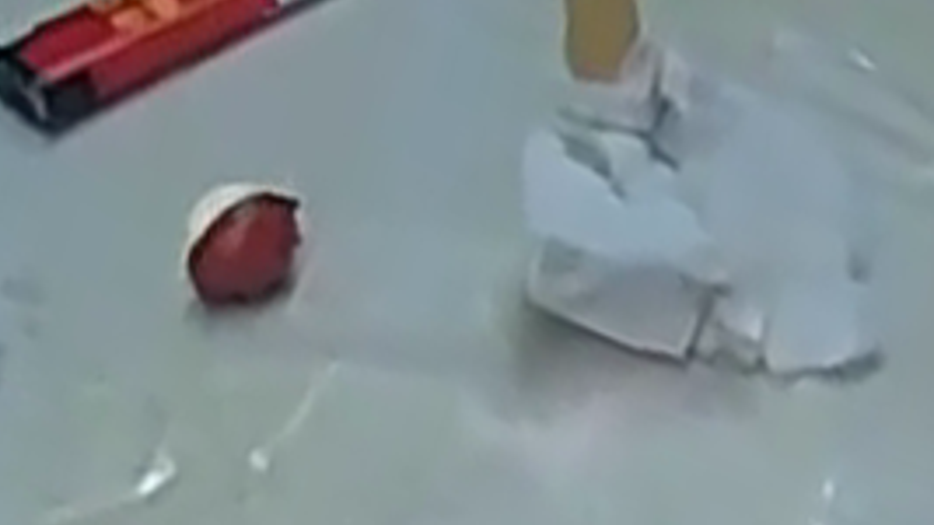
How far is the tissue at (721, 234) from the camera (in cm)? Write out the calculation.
Edges: (524, 216), (868, 216)
Physical size ≈ 5.5 cm
Size in the image = 868 - 524 = 344 px
Focal length ≈ 2480 px
Distance = focal length · physical size / size in the image = 2480 · 5.5 / 344 = 39.7 cm
